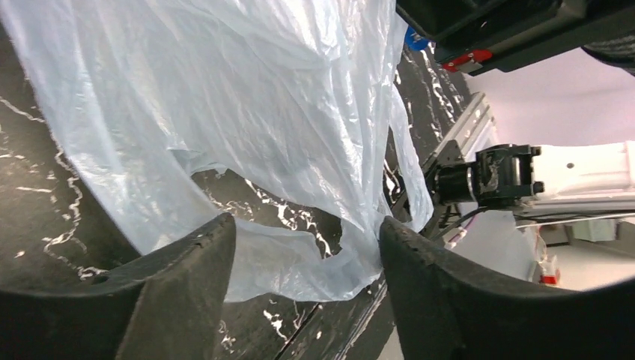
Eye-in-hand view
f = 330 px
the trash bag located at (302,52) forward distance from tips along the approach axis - 3.5 cm
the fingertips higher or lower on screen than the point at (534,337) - Higher
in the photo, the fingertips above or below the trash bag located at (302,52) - Below
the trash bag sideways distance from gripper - Left: 0.1 cm
